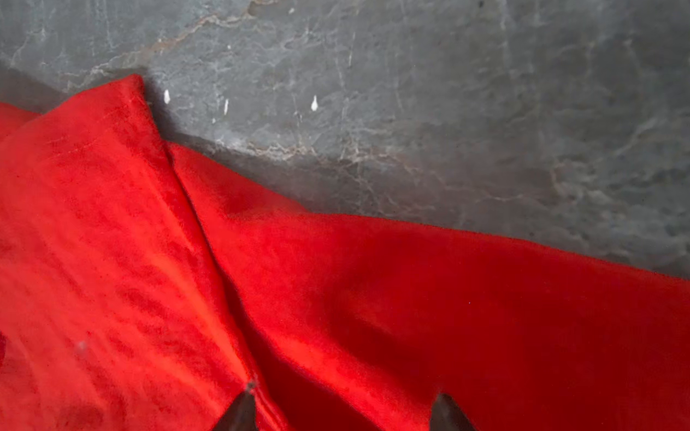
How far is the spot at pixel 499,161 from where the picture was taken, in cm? 10.1
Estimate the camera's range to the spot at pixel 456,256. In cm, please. 10.2
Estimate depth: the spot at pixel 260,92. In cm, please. 13.2
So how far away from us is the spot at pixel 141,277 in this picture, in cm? 15.0
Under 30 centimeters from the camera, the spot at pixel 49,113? yes
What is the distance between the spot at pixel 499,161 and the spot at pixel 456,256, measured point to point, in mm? 27
